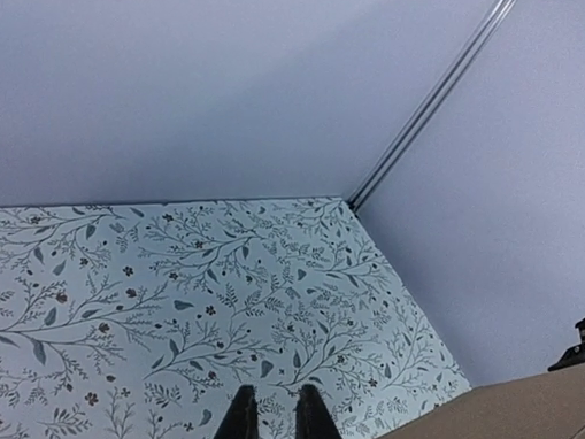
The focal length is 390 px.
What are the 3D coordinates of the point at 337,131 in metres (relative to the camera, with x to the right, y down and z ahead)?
(0.094, -0.183, 0.802)

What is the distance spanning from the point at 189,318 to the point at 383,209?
62.3 centimetres

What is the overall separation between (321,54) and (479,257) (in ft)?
1.832

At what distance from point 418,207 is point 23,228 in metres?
0.843

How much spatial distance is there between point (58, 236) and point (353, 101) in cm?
59.2

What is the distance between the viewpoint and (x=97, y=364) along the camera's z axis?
44.5 cm

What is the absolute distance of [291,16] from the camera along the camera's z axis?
522 millimetres

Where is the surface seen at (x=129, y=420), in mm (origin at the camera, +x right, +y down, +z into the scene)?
(-200, 253, 417)

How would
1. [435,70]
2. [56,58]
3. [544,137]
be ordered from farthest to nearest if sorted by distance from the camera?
[435,70]
[544,137]
[56,58]

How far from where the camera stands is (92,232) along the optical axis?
0.575 m

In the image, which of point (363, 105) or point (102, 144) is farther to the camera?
point (363, 105)

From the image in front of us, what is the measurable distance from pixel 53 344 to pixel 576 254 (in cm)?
91.0

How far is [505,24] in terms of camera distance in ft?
2.358

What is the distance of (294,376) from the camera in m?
0.588

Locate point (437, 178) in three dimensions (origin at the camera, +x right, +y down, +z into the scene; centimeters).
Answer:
(34.6, -9.5, 89.1)

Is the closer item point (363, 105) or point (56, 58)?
point (56, 58)

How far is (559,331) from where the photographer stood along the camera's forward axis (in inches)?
26.39

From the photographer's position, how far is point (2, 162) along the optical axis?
17.95 inches

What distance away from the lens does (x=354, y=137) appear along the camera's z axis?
0.845 m

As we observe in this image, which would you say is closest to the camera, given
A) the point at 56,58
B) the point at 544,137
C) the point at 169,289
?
the point at 56,58

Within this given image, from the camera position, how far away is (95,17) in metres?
0.383

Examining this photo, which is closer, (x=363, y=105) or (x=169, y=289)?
(x=169, y=289)

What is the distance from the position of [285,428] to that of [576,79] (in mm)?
829
